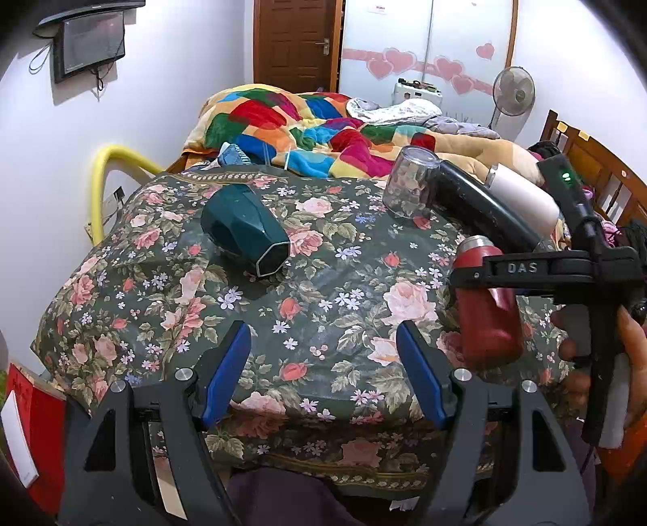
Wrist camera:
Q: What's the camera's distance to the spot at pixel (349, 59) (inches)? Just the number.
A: 60.9
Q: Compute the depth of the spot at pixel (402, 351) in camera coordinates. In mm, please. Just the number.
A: 106
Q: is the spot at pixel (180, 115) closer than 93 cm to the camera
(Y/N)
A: N
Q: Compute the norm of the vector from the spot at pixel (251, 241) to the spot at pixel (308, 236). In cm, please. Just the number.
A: 9.2
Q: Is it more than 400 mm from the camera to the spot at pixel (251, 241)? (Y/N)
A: N
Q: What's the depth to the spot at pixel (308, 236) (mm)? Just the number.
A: 297
